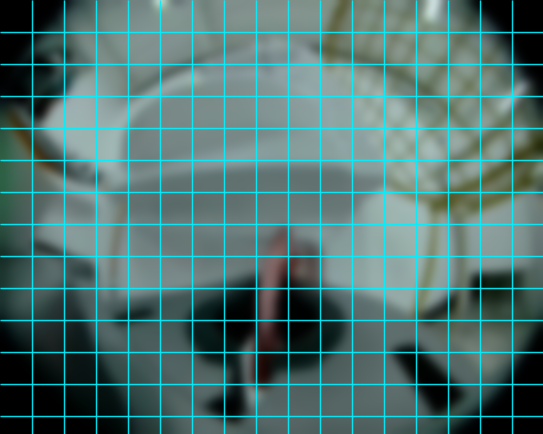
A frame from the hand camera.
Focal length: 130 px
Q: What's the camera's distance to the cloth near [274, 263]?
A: 8.9 centimetres.
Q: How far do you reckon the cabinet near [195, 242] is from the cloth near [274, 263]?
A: 22.3 centimetres.
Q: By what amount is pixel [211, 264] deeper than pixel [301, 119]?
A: 19.1 centimetres.
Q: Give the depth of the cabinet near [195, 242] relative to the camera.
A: 24.1 centimetres.
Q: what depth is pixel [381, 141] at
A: 17.9 centimetres.
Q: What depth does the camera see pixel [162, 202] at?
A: 11.4 centimetres.
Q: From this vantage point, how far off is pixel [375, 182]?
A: 6.3 centimetres.
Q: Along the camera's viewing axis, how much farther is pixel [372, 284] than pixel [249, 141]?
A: 19.9 centimetres.
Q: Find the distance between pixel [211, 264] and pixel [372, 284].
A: 41.2 centimetres.
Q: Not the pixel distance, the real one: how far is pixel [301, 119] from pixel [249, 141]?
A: 3.3 centimetres.
